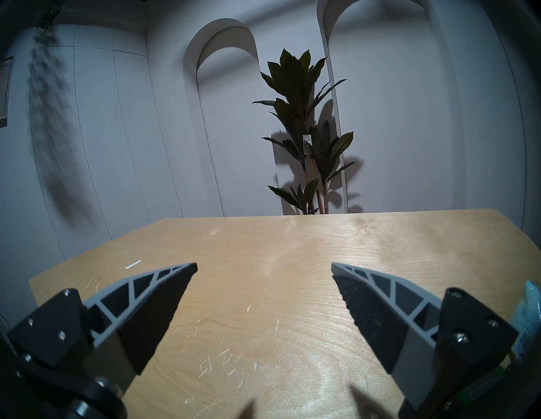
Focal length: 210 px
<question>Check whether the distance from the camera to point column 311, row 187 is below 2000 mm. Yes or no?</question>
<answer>Yes.</answer>
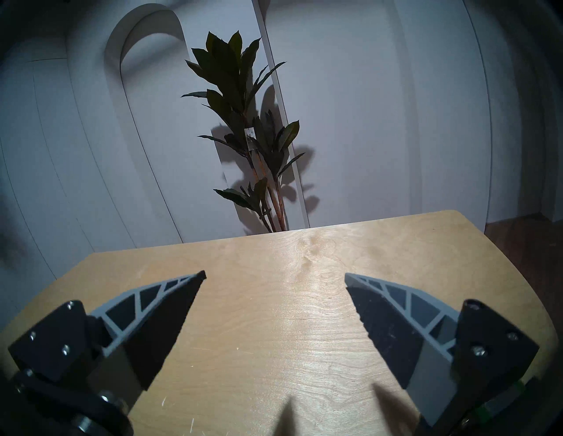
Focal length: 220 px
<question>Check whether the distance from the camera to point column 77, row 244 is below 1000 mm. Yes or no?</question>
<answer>No.</answer>
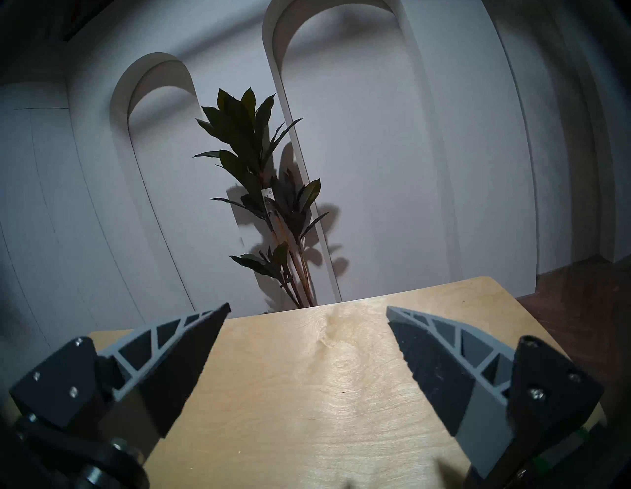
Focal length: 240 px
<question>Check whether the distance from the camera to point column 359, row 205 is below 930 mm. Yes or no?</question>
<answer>No.</answer>
